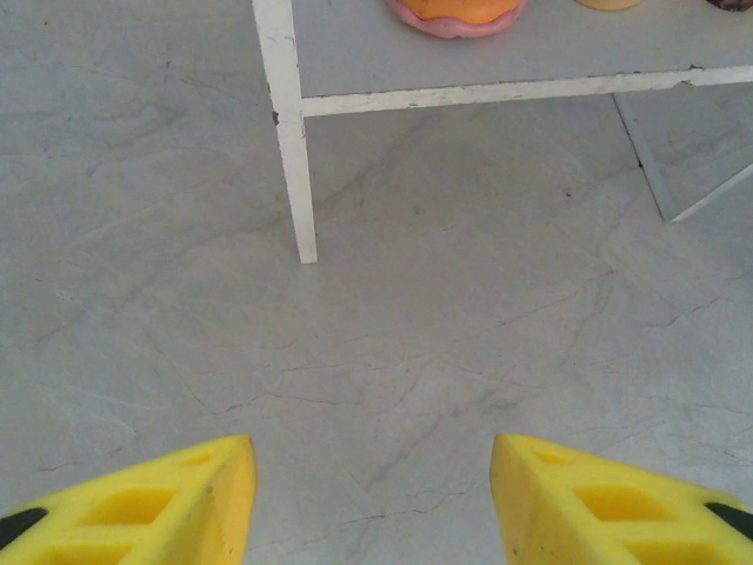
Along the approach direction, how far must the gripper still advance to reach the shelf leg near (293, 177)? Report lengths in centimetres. 15
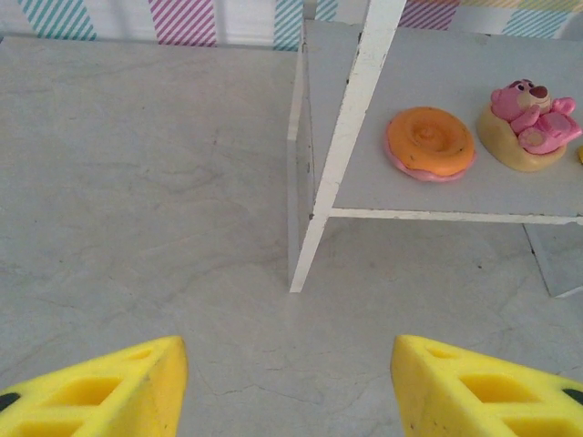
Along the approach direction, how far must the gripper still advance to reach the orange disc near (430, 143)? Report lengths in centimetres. 16
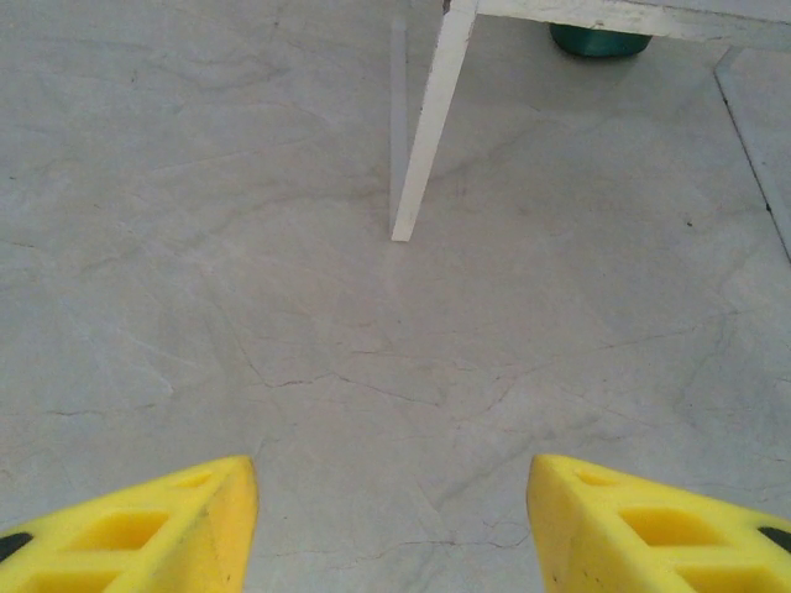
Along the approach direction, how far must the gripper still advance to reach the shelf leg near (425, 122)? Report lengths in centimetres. 16
